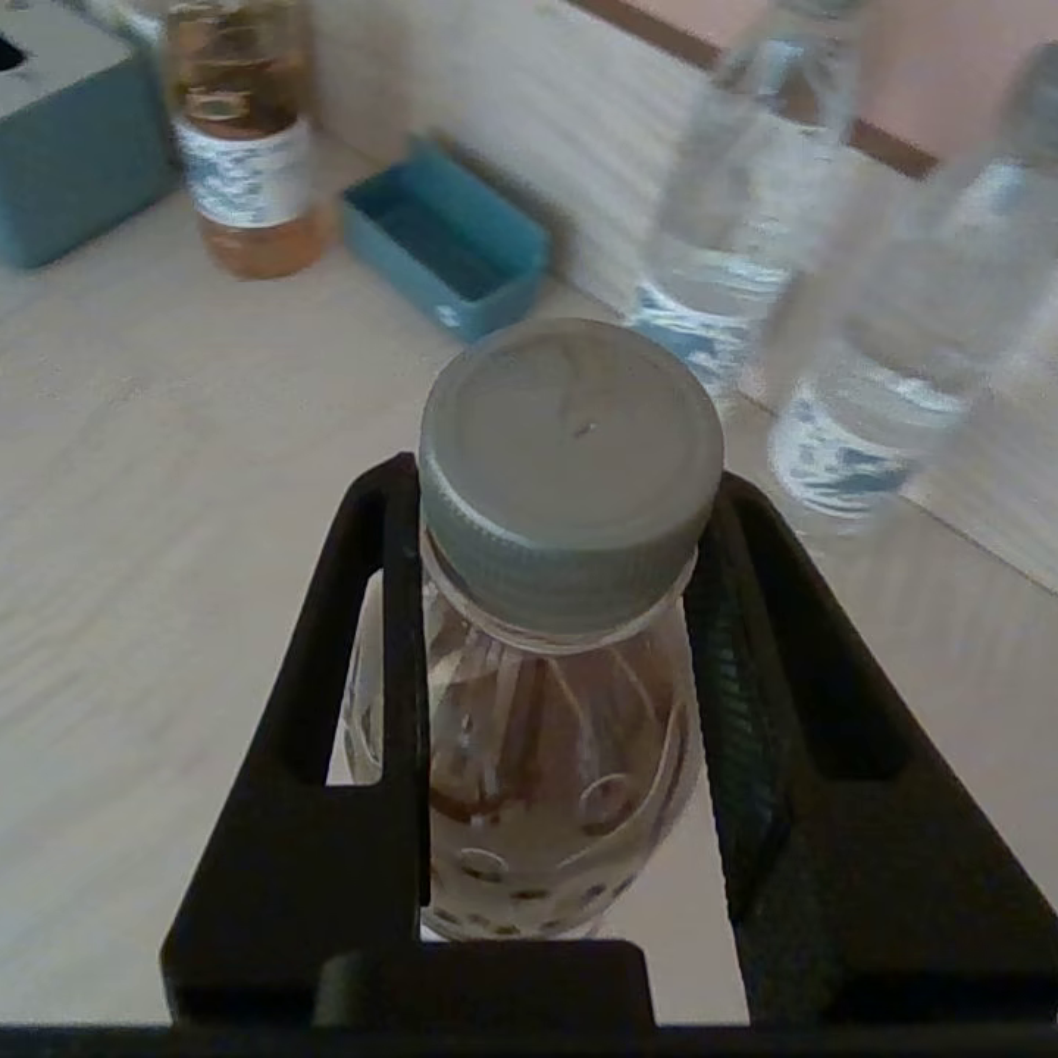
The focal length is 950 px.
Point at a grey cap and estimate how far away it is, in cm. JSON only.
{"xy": [573, 450], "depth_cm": 11.0}
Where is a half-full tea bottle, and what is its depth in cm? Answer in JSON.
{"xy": [227, 130], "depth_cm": 44.9}
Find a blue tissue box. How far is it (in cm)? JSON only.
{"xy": [435, 229], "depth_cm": 53.2}
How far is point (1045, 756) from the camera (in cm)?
39.1
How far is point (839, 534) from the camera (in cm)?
42.2
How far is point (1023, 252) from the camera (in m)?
0.303
